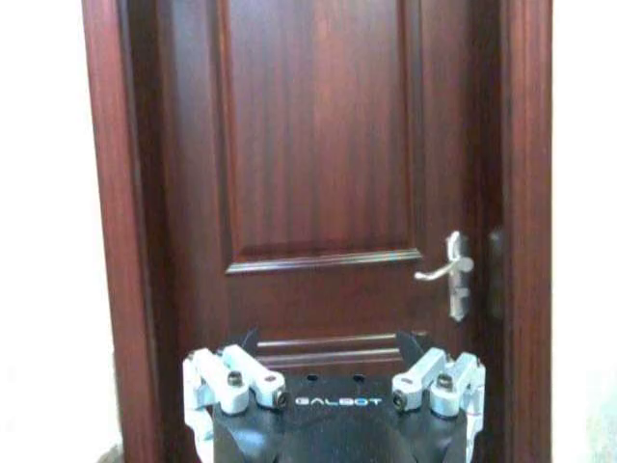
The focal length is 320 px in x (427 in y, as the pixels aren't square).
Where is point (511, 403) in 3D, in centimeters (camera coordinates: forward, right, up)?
(58.1, 36.6, -23.7)

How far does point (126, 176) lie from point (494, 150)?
695 mm

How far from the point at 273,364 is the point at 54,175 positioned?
51.8 cm

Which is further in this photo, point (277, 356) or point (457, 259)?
point (277, 356)

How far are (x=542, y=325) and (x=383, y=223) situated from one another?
1.046 feet

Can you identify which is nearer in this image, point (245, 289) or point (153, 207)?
point (153, 207)

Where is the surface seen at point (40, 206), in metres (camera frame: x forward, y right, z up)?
(0.605, -0.532, 0.039)

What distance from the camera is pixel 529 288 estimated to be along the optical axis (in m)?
0.562

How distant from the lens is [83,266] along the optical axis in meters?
0.608

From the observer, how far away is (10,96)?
1.957ft

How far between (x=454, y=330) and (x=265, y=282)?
42.0 cm

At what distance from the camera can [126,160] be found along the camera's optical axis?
1.896 feet

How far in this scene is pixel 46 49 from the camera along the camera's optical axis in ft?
1.941

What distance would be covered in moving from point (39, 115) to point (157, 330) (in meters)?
0.382

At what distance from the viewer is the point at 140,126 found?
1.966 ft

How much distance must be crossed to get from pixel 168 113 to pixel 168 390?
0.438m

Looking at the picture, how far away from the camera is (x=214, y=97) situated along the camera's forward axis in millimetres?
674

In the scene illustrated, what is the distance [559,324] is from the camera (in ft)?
1.913

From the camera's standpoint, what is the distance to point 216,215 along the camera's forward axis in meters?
0.686

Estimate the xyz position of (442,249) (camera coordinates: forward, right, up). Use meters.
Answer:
(0.678, 0.278, -0.025)
